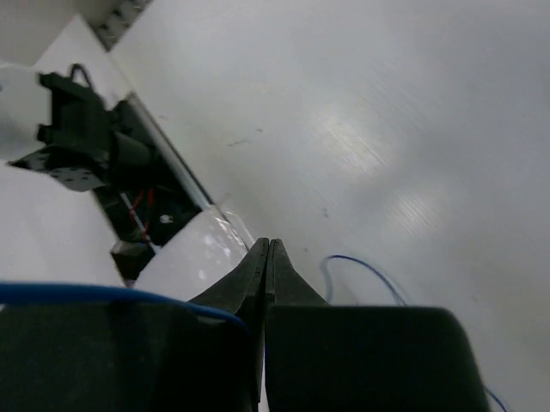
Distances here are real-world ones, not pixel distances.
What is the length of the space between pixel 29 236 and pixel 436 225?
20.69 inches

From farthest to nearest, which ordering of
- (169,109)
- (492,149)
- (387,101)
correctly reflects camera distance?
(169,109)
(387,101)
(492,149)

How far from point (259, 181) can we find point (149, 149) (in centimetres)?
14.7

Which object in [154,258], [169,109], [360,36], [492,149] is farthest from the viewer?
[169,109]

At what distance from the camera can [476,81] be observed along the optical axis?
11.55 inches

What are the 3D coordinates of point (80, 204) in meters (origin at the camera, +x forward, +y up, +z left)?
(0.445, -0.002, 0.269)

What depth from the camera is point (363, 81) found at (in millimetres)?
331

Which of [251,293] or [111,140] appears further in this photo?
[111,140]

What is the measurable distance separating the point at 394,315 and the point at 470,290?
28.2cm

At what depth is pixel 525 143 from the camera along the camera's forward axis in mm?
272

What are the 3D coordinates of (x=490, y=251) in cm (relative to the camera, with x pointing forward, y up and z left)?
(26.9, -3.9, -16.7)

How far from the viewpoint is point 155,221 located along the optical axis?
38.8cm

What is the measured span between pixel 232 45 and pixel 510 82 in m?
0.291

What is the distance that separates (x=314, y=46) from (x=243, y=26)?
0.099 meters

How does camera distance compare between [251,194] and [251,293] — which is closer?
[251,293]

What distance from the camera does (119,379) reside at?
1.16 inches

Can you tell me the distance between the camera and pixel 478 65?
0.295 meters

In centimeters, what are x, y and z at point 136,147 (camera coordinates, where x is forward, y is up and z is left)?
(37.1, 6.2, 16.2)

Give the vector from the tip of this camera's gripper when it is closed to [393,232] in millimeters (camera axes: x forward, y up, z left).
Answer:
(150, -6, -104)

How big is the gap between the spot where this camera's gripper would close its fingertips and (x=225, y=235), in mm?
215

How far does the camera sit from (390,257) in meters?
0.297

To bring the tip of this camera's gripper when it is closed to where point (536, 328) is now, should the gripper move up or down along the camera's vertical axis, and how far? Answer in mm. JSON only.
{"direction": "down", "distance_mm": 75}

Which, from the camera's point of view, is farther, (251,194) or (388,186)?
(251,194)

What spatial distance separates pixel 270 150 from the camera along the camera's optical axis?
358 mm

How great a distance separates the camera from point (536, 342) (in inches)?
9.81

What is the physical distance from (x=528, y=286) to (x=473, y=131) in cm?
13.2

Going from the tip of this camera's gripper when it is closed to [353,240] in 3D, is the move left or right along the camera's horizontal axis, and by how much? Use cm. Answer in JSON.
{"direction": "right", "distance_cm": 7.1}
